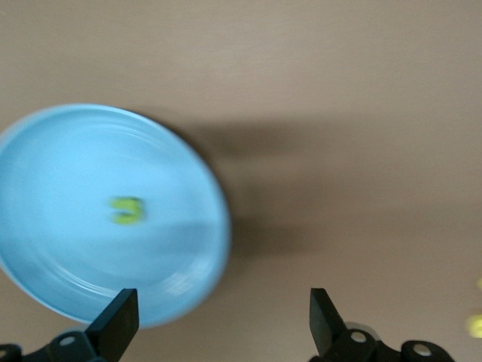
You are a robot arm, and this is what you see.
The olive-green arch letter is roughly 24 millimetres across.
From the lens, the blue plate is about 239 millimetres away.
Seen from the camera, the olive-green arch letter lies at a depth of 251 millimetres.
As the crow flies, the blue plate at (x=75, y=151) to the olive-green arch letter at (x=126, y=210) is 63 millimetres.
